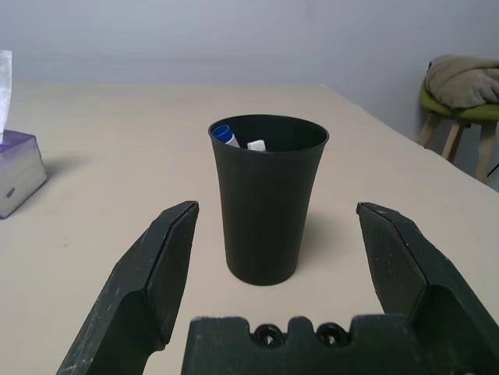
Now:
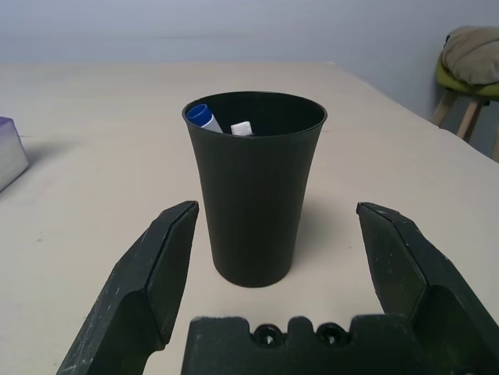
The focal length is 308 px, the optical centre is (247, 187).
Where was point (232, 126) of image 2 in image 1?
[249, 144]
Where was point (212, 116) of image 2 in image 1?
[233, 135]
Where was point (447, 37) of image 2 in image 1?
[430, 64]
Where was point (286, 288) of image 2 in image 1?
[295, 287]
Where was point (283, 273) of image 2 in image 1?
[289, 273]
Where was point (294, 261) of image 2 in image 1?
[299, 263]
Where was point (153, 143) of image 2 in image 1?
[162, 159]
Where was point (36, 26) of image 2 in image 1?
[39, 46]
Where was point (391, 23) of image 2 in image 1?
[378, 50]
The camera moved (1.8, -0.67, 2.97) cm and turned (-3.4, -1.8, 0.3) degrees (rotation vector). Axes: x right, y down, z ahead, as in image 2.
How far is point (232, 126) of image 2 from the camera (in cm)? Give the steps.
In image 1: (249, 144)
Lens distortion: small
Without the rotation = (249, 144) rotated by (3.4, 1.8, -0.3) degrees = (258, 125)
Parallax in x = 258 - 232 = 26 px
Pixels from centre = 258 - 247 = 11 px
Depth = (focal length * move right - pixels from centre * move ahead) / parallax = (308 * 1.8 - 11 * 2.97) / 26 = (554.4 - 32.67) / 26 = 521.73 / 26 = 20.1 cm
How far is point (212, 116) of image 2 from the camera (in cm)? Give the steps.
In image 1: (233, 135)
Lens distortion: small
Without the rotation = (233, 135) rotated by (3.4, 1.8, -0.3) degrees = (242, 116)
Parallax in x = 242 - 212 = 30 px
Pixels from centre = 242 - 247 = -5 px
Depth = (focal length * move right - pixels from centre * move ahead) / parallax = (308 * 1.8 - (-5) * 2.97) / 30 = (554.4 - (-14.85)) / 30 = 569.25 / 30 = 19.0 cm
